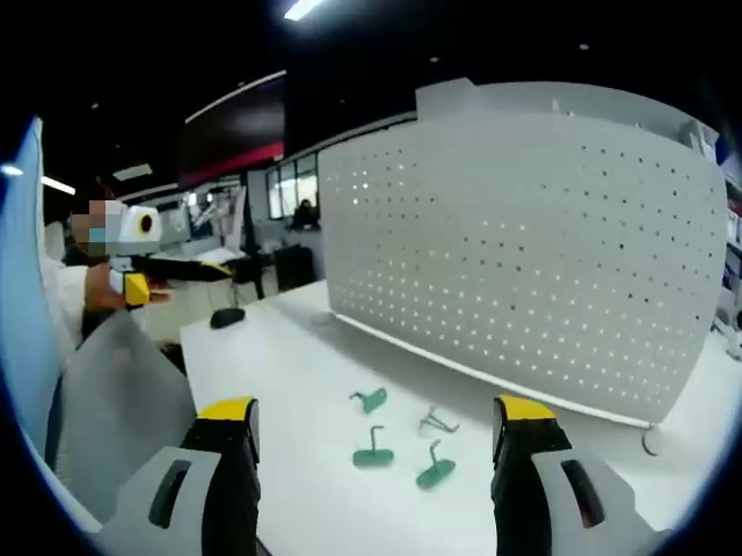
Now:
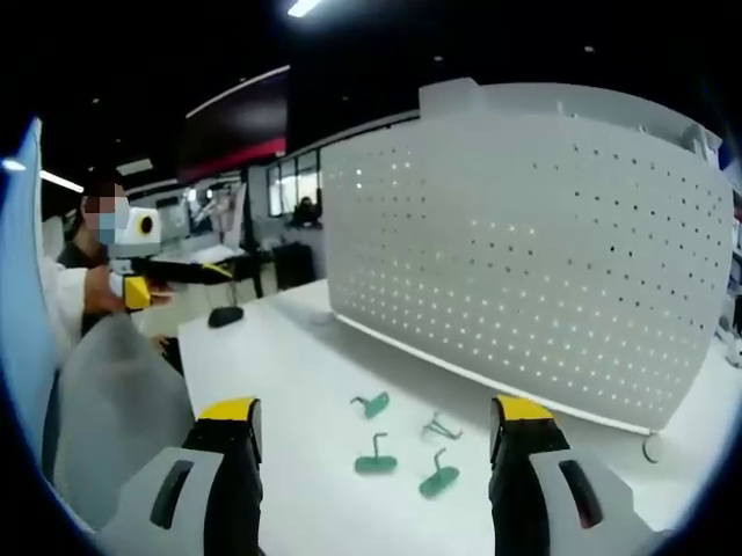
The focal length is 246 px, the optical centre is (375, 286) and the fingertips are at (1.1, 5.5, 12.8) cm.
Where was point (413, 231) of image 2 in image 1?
[407, 230]
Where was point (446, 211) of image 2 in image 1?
[442, 211]
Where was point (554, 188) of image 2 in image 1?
[549, 185]
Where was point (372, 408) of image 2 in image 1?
[370, 403]
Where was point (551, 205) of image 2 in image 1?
[544, 202]
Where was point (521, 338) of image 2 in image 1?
[515, 333]
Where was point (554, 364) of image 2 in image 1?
[549, 357]
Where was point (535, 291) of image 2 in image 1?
[527, 285]
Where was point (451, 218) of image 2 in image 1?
[446, 218]
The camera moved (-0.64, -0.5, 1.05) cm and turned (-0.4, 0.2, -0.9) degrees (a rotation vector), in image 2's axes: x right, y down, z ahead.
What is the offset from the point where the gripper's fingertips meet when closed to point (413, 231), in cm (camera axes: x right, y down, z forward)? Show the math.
In image 1: (407, 230)
Lens distortion: small
Without the rotation = (407, 230) rotated by (0.4, -0.2, 0.9) degrees = (407, 229)
Disparity in x = 407 - 413 = -6 px, too small to triangulate
Depth by eye ≈ 35.2 cm
Right of the camera ≈ 5.6 cm
Down from the camera ≈ -8.1 cm
From the fingertips = (right, down, depth) - fingertips = (5.6, -8.1, 35.2) - (1.1, 5.5, 12.8) = (4.5, -13.6, 22.4) cm
Between the fingers? no
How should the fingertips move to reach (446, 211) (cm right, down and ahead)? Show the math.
In image 1: (442, 211)
Lens distortion: small
Without the rotation = (442, 211) rotated by (0.4, -0.2, 0.9) degrees = (442, 210)
Disparity in x = 442 - 446 = -4 px, too small to triangulate
Depth by eye ≈ 30.7 cm
Right of the camera ≈ 9.5 cm
Down from the camera ≈ -10.0 cm
From the fingertips = (right, down, depth) - fingertips = (9.5, -10.0, 30.7) - (1.1, 5.5, 12.8) = (8.4, -15.5, 17.9) cm
Between the fingers? no
